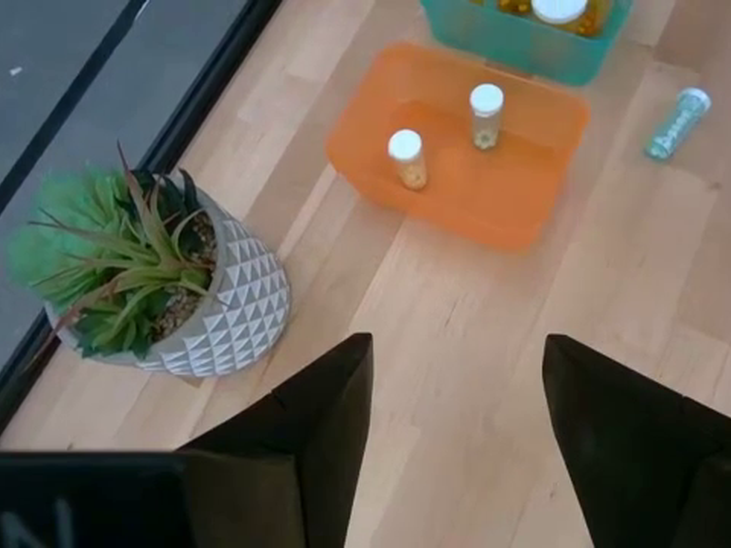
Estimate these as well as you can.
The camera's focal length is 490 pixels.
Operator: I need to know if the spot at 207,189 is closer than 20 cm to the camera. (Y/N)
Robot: N.
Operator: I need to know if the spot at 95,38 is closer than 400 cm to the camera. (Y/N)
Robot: Y.
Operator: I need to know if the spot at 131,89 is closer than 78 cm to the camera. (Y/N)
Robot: N.
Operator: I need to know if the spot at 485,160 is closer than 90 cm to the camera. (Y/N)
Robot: Y.
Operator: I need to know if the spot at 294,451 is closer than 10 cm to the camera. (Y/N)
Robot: Y.
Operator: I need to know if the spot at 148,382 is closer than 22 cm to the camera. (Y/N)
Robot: N.
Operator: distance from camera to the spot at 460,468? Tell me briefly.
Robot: Estimated at 37.2 cm.
